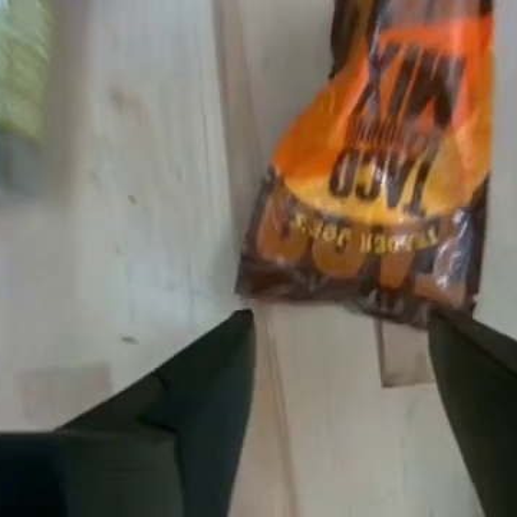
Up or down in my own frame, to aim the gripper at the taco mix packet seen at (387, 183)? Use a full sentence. To aim directly at the taco mix packet seen at (387, 183), the end effector must shift, in its own frame, up.
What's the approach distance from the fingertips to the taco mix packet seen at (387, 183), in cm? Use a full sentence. The approach depth from the fingertips to the taco mix packet seen at (387, 183) is about 5cm.
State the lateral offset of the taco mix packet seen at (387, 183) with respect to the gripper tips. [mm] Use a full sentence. The sideways correction needed to align the end effector with the taco mix packet seen at (387, 183) is 14mm to the right.
